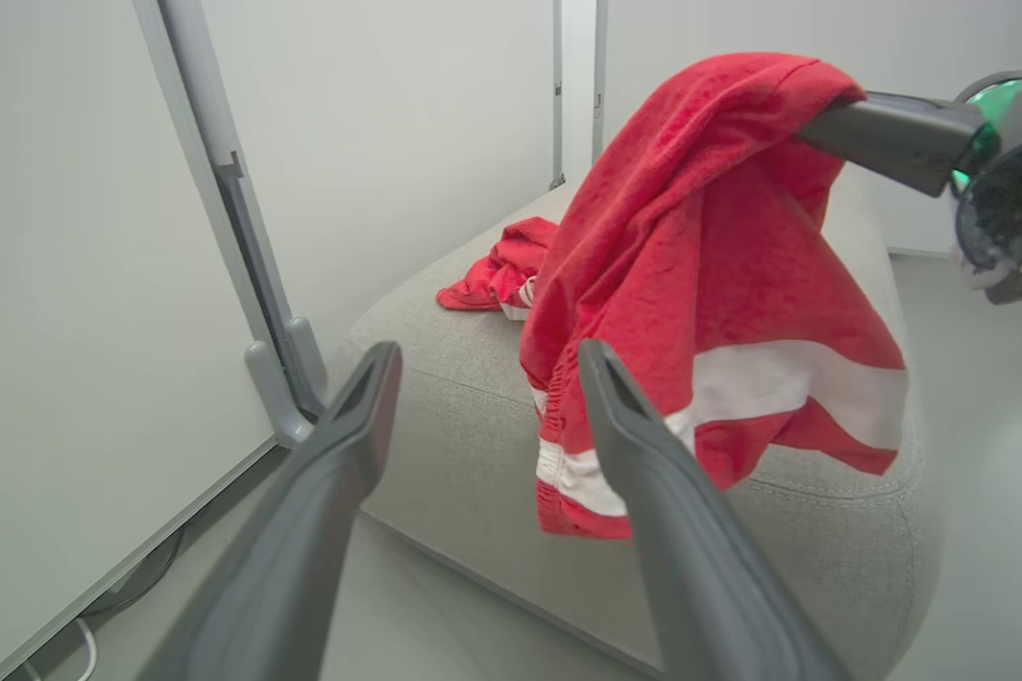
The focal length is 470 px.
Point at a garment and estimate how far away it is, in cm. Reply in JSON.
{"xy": [693, 274], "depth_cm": 18.6}
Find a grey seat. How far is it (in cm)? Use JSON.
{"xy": [842, 523], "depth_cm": 29.0}
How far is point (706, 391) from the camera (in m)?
0.22
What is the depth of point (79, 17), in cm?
45.1
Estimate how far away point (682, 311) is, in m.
0.19
